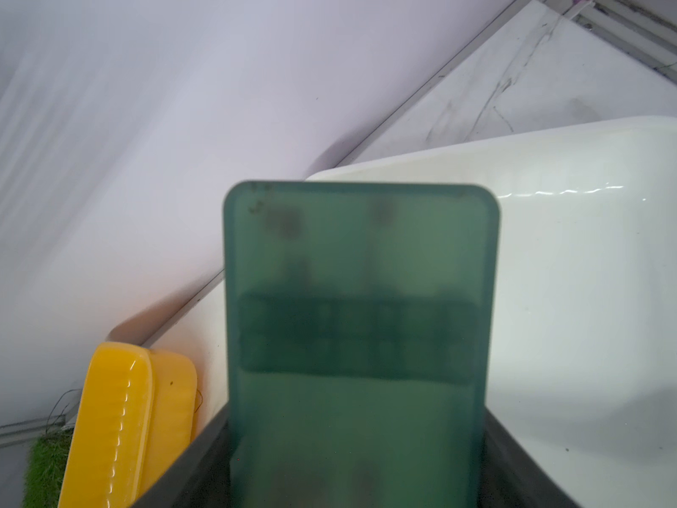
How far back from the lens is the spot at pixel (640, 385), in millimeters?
205 millimeters from the camera.
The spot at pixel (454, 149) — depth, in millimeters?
Approximately 266 millimeters.
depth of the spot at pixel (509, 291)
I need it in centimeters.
25.7 centimeters or so.
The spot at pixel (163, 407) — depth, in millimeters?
I'd estimate 385 millimeters.
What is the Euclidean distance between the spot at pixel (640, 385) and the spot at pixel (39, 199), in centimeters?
I'd say 55.4 centimeters.
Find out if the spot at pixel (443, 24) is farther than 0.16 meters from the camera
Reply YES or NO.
YES
